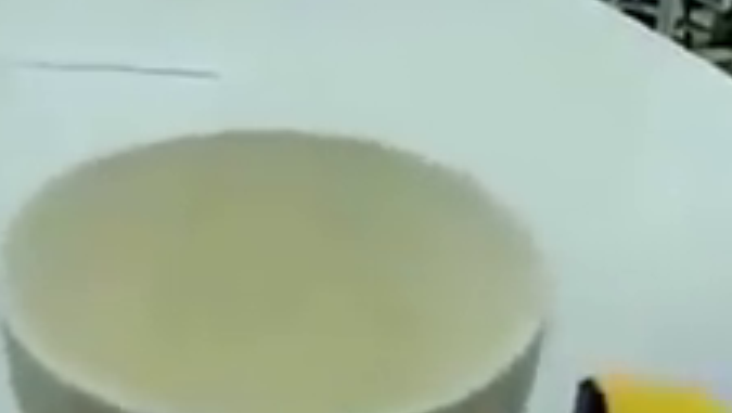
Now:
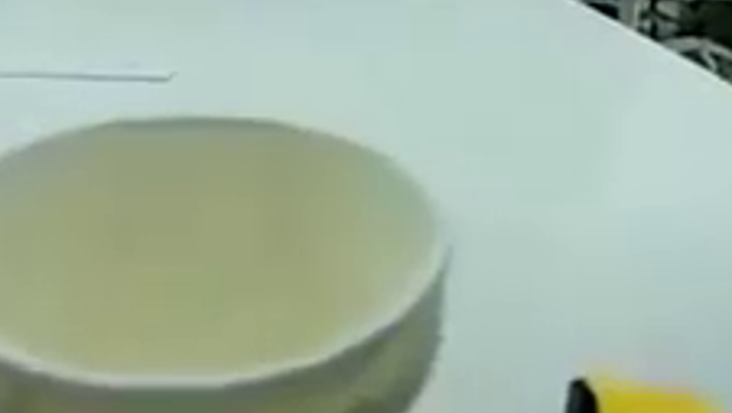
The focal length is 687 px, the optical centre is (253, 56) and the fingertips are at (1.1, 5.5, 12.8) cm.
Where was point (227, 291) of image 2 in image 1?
[308, 317]
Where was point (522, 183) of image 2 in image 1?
[565, 196]
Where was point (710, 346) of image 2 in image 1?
out of view
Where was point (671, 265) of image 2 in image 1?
[710, 284]
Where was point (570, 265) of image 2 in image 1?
[611, 281]
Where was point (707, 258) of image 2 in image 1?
out of view
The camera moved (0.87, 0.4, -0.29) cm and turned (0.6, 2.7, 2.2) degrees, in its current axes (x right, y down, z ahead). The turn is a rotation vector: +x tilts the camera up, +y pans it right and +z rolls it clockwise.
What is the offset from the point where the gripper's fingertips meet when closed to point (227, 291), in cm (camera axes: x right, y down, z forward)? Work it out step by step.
Same point in image 1: (308, 317)
Lens distortion: small
Corrected for the turn = (308, 317) rotated by (-0.6, -2.7, -2.2) degrees = (286, 323)
Disparity in x = 286 − 227 = 59 px
Pixels from centre = 286 − 253 = 33 px
Depth = (focal length × move right − pixels from centre × move ahead) ÷ disparity = (687 × 0.87 − 33 × (-0.29)) ÷ 59 = (597.69 − (-9.57)) ÷ 59 = 607.26 ÷ 59 = 10.3 cm
Right of the camera ≈ -0.4 cm
Down from the camera ≈ 3.7 cm
Offset = (right, down, depth) − fingertips = (-0.4, 3.7, 10.3) − (1.1, 5.5, 12.8) = (-1.5, -1.8, -2.5) cm
Between the fingers? no
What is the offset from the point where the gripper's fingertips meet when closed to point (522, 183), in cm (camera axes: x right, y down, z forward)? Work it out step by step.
Same point in image 1: (565, 196)
Lens distortion: too large to triangulate
Depth ≈ 31.8 cm
Right of the camera ≈ 13.3 cm
Down from the camera ≈ 6.3 cm
Offset = (right, down, depth) − fingertips = (13.3, 6.3, 31.8) − (1.1, 5.5, 12.8) = (12.2, 0.8, 19.0) cm
Between the fingers? no
